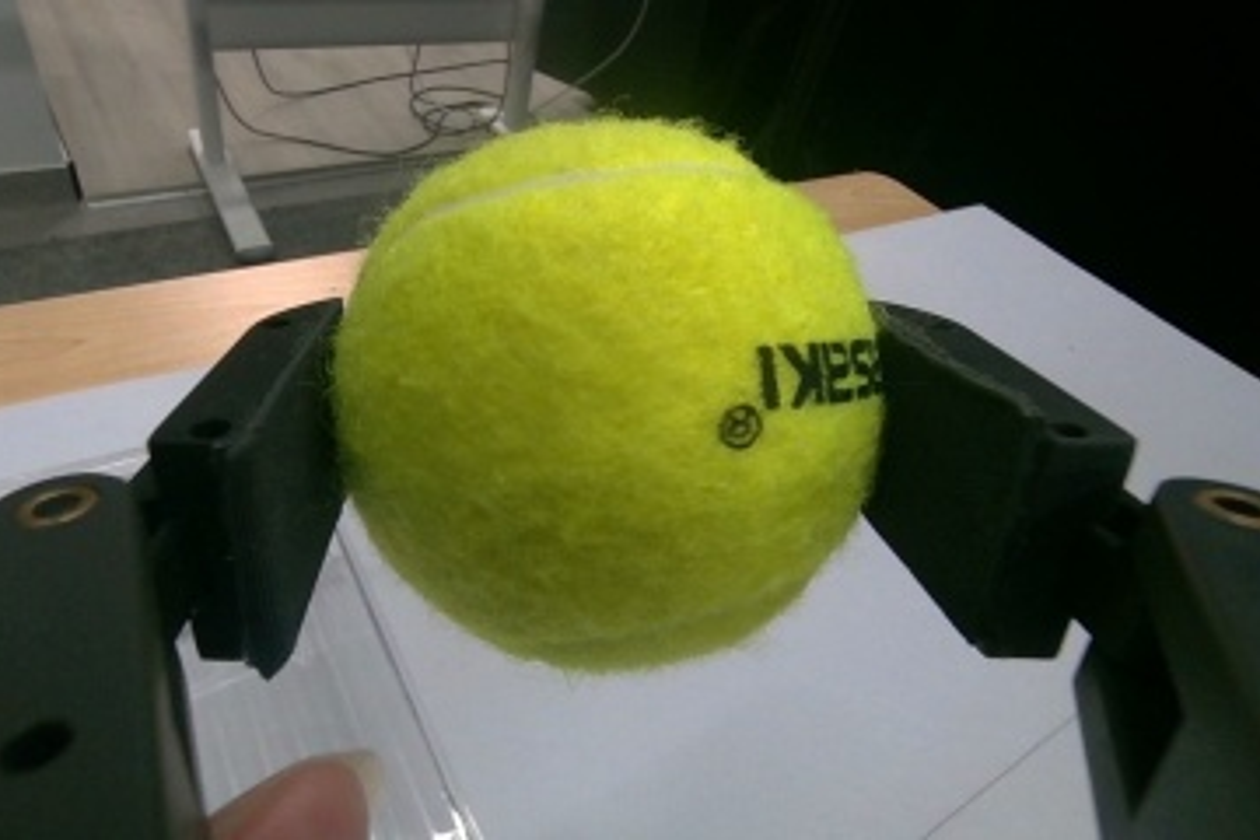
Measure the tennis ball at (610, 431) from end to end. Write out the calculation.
Real span ≈ 6.5 cm
Endpoints: (582, 124), (632, 665)
Apparent span = √((632 − 582)² + (665 − 124)²) = 543 px
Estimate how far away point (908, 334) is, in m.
0.096
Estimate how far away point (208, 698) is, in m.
0.239
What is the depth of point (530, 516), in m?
0.082
